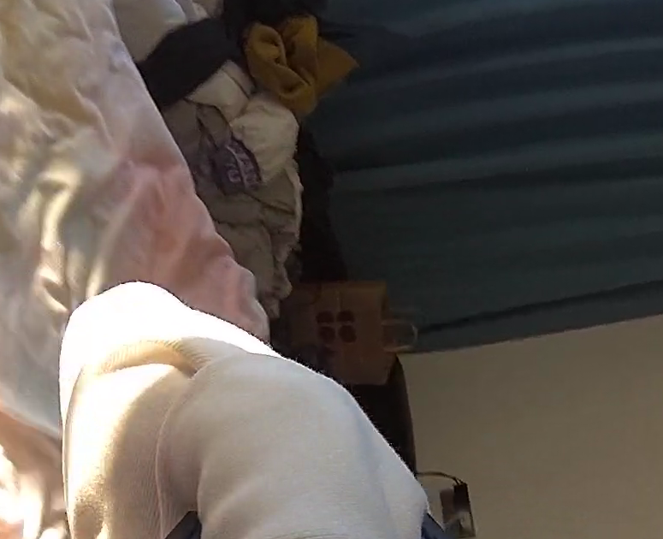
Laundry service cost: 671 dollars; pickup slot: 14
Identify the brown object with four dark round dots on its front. It is a brown paper bag.
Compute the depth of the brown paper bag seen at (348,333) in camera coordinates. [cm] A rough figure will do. 182 cm
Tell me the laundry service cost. The laundry service cost is 671 dollars.
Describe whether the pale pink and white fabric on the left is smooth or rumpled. The pale pink and white fabric is rumpled.
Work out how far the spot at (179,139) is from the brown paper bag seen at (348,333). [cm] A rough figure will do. 86 cm
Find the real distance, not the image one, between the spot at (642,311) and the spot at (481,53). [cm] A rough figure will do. 117 cm
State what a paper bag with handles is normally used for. It is normally used for carrying shopping or other items.
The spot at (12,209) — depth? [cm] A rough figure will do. 40 cm
